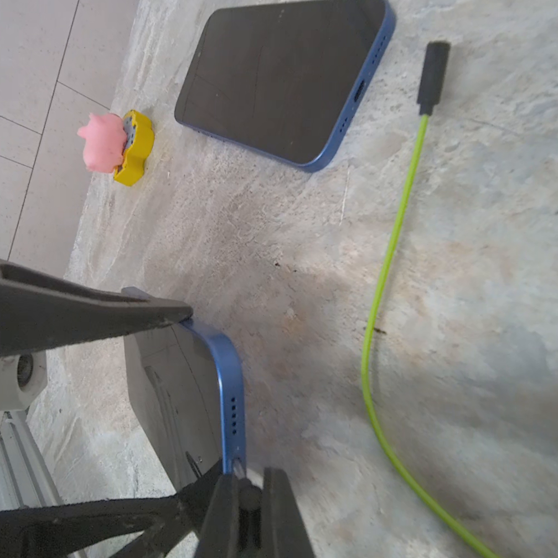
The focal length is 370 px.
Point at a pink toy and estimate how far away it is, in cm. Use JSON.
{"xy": [106, 136], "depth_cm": 29.3}
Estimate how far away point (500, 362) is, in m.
0.105
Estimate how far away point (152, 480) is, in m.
0.214
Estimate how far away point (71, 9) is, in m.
0.427
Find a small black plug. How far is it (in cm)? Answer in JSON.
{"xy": [434, 65], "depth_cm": 12.2}
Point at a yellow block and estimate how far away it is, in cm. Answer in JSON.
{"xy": [128, 173], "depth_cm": 30.5}
